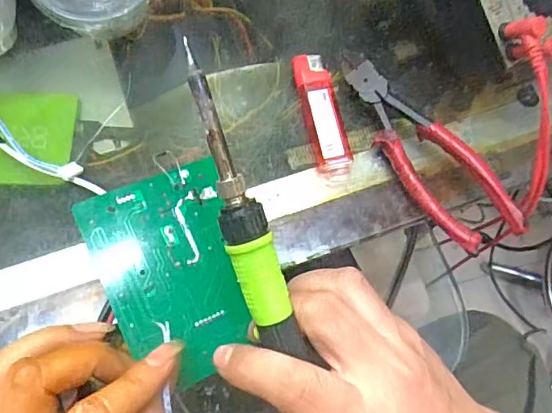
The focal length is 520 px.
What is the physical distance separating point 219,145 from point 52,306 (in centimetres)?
15.7

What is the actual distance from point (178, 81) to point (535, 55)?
26.5 centimetres

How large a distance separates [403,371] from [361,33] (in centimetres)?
33.3

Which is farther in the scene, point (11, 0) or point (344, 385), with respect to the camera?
point (11, 0)

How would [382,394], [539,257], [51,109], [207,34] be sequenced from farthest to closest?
[539,257], [207,34], [51,109], [382,394]

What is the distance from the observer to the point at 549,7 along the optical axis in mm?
327

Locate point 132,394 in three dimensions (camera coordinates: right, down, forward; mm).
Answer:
(-62, 82, 226)

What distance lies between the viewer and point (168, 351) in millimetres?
248

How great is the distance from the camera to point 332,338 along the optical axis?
0.787 feet

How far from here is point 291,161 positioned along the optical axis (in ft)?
1.113

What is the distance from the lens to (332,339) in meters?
0.240

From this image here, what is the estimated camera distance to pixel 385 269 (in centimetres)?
44.6

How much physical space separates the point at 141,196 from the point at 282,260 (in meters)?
0.091

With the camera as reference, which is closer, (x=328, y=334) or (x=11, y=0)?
(x=328, y=334)

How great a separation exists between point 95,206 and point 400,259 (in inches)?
10.47

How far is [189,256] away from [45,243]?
0.409 feet

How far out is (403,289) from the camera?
442 mm

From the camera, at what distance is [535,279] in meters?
1.114

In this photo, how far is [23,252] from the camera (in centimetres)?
34.8

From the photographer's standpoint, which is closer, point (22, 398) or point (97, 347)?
point (22, 398)

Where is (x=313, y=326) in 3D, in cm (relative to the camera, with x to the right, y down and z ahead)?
(1.7, 5.6, 24.2)

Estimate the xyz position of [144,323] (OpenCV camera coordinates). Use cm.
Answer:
(-6.9, 6.2, 27.3)

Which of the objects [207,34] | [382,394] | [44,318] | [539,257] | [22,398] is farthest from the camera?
[539,257]
